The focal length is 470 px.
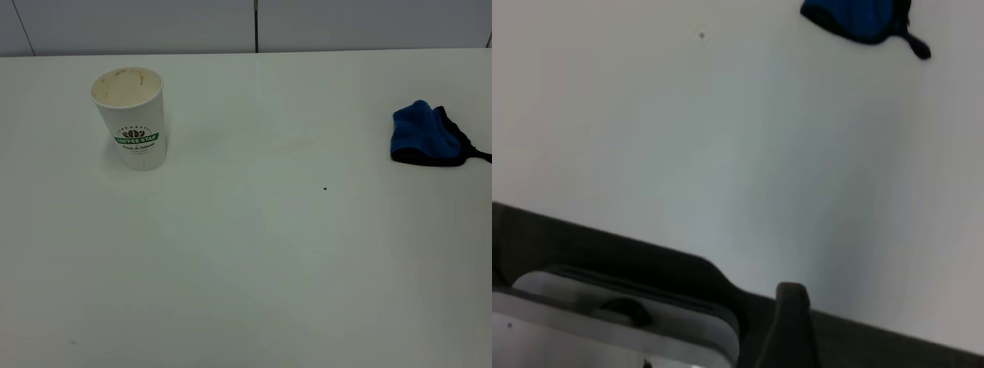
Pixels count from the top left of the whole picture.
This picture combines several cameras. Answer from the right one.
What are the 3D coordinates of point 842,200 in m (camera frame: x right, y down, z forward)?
(0.119, 0.014, 0.517)

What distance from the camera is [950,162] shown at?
509 millimetres

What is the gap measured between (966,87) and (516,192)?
51.2cm

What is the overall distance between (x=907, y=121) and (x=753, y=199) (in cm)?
18.7

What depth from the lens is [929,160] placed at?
1.673ft

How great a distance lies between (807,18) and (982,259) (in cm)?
32.3

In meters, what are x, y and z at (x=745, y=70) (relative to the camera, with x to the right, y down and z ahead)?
(0.014, -0.131, 0.519)

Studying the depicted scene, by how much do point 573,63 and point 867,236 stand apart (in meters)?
0.381

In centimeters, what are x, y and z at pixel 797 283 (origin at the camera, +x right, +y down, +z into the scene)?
(7.1, 10.7, 52.3)

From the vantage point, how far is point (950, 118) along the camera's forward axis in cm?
50.8

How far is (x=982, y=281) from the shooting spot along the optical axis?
51.1cm

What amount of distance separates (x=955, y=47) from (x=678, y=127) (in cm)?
31.2

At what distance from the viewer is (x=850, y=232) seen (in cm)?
51.7

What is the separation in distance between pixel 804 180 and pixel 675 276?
18.3cm

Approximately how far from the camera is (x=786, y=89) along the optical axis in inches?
20.35

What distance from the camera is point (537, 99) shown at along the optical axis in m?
0.533

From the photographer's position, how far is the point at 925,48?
1.659ft

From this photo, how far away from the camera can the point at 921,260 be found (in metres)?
0.514
